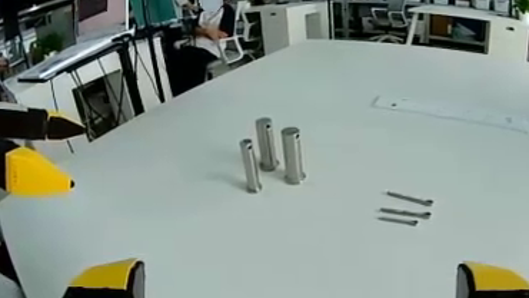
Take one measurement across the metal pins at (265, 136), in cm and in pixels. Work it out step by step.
True size ≈ 6.8 cm
Edges: (263, 117), (269, 170)
Size in the image = sqrt((269 - 263)^2 + (170 - 117)^2) = 53 px
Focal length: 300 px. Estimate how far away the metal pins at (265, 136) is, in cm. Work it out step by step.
Distance = focal length * true size / size in the image = 300 * 6.8 / 53 = 38.5 cm
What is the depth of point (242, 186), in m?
0.353
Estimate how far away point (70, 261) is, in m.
0.244
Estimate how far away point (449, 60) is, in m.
0.791
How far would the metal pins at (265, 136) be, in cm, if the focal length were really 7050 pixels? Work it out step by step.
Distance = focal length * true size / size in the image = 7050 * 6.8 / 53 = 904.5 cm
